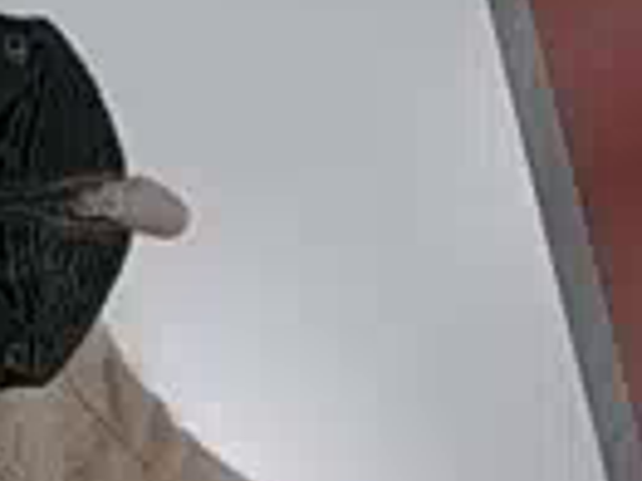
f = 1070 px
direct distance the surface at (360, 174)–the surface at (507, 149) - 105 millimetres.
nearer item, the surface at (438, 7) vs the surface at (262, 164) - The surface at (262, 164).
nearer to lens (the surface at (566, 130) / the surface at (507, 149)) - The surface at (507, 149).
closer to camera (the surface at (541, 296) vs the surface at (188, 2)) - The surface at (188, 2).
